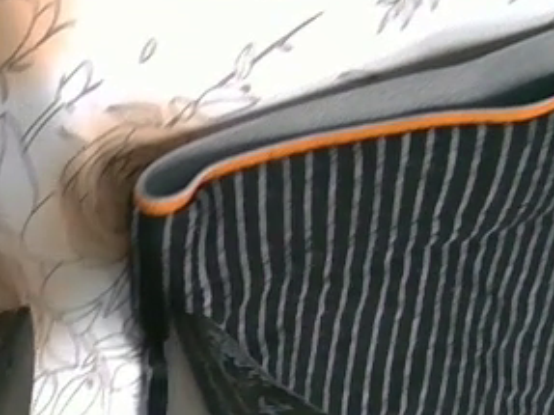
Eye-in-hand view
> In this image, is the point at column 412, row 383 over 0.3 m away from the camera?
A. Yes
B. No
B. No
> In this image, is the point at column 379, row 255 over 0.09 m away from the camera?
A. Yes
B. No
A. Yes
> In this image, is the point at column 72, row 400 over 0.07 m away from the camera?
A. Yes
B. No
A. Yes
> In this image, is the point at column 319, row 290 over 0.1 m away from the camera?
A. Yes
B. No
A. Yes
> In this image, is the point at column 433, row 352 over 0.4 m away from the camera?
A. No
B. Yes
A. No
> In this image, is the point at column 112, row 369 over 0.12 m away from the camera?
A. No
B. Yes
B. Yes
